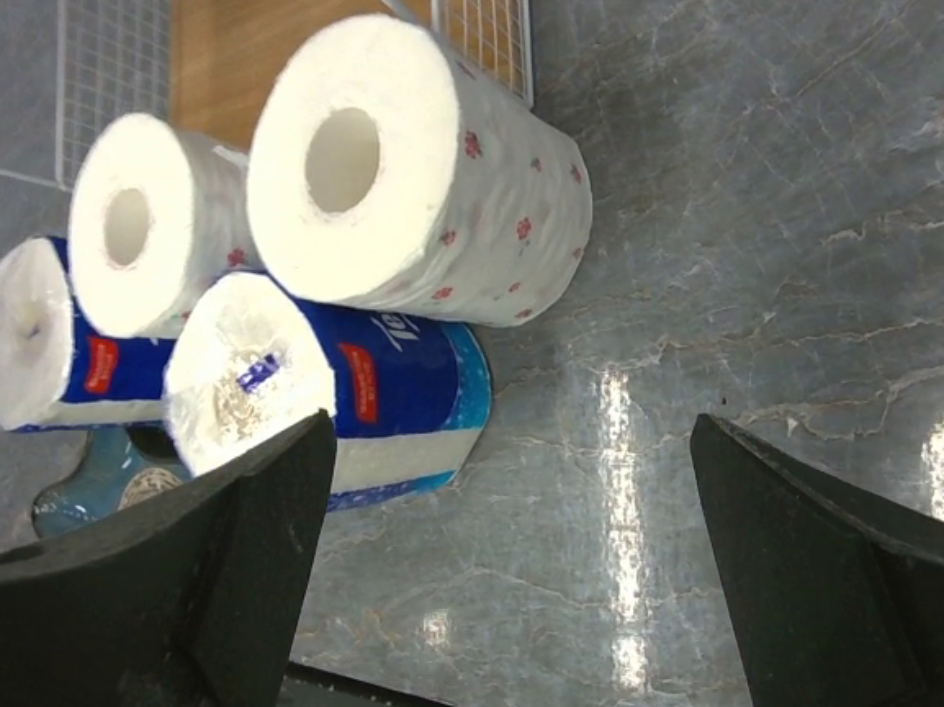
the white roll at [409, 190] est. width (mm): 97
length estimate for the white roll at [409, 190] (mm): 150
